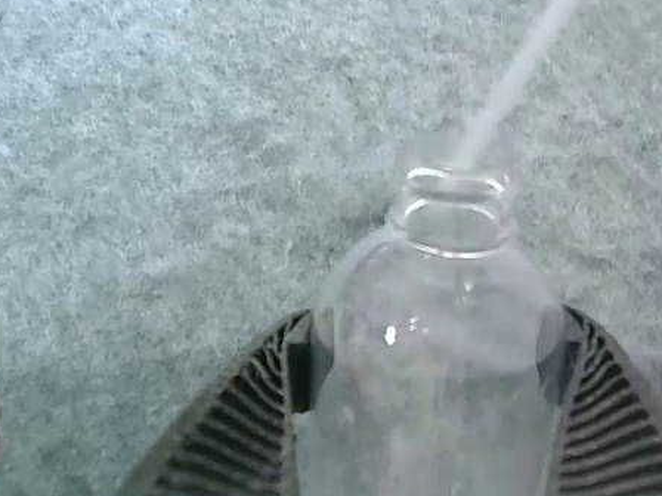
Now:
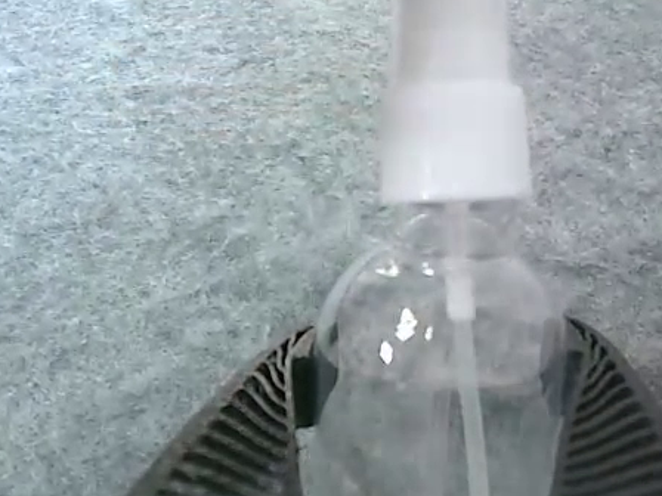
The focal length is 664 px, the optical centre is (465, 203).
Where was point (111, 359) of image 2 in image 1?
[135, 237]
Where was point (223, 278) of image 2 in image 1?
[255, 183]
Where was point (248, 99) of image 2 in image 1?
[307, 0]
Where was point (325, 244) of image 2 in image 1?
[359, 174]
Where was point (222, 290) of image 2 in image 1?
[252, 194]
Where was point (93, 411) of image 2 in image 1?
[112, 284]
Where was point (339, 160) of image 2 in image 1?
[386, 89]
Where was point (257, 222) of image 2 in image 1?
[296, 134]
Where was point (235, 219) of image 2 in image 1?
[275, 125]
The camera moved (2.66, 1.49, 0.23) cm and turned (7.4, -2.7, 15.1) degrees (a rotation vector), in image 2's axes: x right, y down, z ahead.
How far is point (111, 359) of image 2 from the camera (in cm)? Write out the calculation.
Same point in image 1: (135, 237)
Lens distortion: small
Corrected for the turn = (135, 237) rotated by (-7.4, 2.7, -15.1) degrees = (197, 403)
Disparity in x = 197 - 111 = 86 px
Pixels from centre = 197 - 465 = -268 px
Depth = (focal length · move right - pixels from centre · move ahead) / disparity = (664 · 2.66 - (-268) · 0.23) / 86 = (1766.24 - (-61.64)) / 86 = 1827.88 / 86 = 21.3 cm
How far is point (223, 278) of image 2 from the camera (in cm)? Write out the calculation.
Same point in image 1: (255, 183)
Lens distortion: small
Corrected for the turn = (255, 183) rotated by (-7.4, 2.7, -15.1) degrees = (300, 319)
Disparity in x = 300 - 223 = 77 px
Pixels from centre = 300 - 465 = -165 px
Depth = (focal length · move right - pixels from centre · move ahead) / disparity = (664 · 2.66 - (-165) · 0.23) / 77 = (1766.24 - (-37.95)) / 77 = 1804.19 / 77 = 23.4 cm
